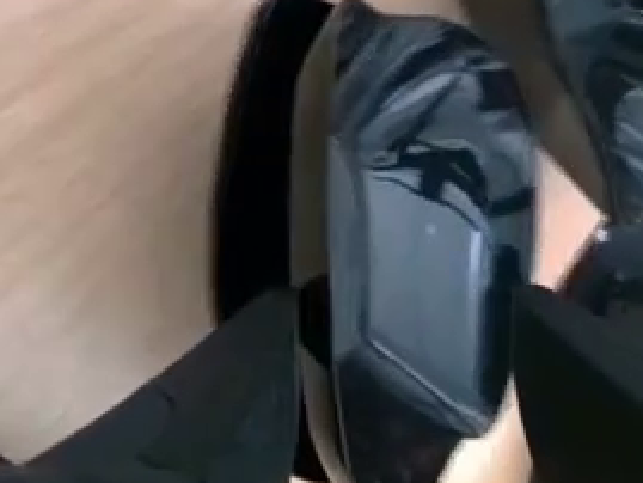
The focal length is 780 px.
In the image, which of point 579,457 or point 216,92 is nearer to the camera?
point 579,457

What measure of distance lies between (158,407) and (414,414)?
0.057 m

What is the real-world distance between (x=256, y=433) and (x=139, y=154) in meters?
0.072

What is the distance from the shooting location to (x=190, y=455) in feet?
0.207

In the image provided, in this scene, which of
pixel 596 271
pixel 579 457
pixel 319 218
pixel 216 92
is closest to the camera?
pixel 579 457

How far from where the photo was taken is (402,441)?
0.120 m

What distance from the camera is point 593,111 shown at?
16.4 centimetres

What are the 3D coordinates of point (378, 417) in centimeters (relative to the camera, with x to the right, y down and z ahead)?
(0.9, 2.6, 11.7)

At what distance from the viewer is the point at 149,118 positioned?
135mm

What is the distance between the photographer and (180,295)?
147 millimetres

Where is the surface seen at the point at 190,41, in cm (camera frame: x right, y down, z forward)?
(-2.3, -3.6, 13.6)

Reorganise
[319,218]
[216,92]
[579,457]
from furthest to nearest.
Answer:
[216,92]
[319,218]
[579,457]

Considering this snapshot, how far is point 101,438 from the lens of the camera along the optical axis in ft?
0.216

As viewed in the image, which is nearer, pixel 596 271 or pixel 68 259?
pixel 68 259

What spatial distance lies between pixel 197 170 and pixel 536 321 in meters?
0.073

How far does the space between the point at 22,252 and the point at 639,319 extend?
44.6 centimetres

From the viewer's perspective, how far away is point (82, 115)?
0.417 feet

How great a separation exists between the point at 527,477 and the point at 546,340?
1.576 ft

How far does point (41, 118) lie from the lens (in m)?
0.123

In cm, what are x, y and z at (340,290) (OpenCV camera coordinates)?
(0.3, 0.7, 11.1)

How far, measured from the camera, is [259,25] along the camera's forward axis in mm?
144

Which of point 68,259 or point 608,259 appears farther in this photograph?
point 608,259

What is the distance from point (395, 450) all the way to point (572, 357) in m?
0.043
